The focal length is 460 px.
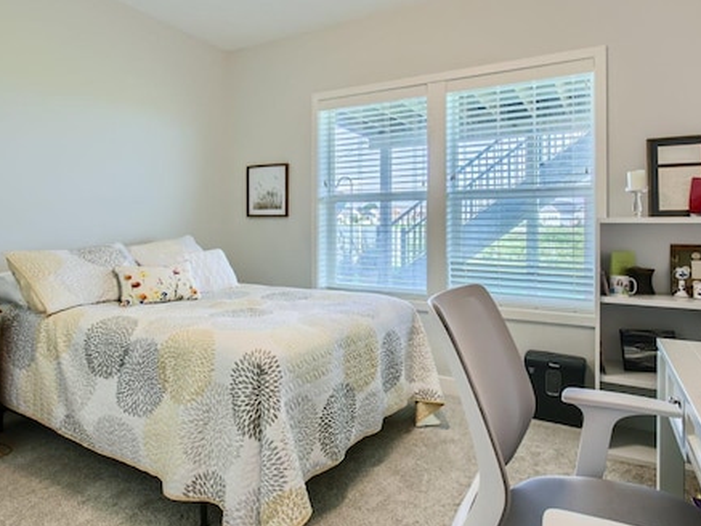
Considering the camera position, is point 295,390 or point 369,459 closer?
point 295,390

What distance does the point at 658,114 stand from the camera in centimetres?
253

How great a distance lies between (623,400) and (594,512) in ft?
1.00

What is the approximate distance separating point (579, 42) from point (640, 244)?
4.13 feet

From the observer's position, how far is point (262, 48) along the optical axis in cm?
387

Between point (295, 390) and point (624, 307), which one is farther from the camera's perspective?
point (624, 307)

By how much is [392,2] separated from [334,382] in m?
2.64

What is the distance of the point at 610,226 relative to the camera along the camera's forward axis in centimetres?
267

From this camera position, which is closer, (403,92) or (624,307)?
(624,307)

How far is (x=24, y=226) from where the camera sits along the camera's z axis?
276 centimetres

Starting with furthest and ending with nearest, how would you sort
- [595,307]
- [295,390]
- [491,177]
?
[491,177] → [595,307] → [295,390]

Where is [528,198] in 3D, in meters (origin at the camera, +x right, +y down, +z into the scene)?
(1.15, -0.42, 2.93)

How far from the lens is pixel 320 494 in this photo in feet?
6.72

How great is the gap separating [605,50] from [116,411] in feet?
10.4

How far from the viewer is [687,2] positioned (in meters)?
2.43

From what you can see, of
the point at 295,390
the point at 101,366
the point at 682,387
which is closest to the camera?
the point at 682,387

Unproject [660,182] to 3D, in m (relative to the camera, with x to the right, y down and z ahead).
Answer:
(1.72, -0.45, 2.52)

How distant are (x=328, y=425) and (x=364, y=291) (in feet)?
5.59

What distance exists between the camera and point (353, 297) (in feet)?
9.11

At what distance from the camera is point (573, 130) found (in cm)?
276

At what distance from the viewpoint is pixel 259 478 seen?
5.19 ft

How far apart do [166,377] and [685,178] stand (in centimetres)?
277

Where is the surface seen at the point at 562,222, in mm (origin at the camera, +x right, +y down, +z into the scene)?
(1317, -260, 2841)
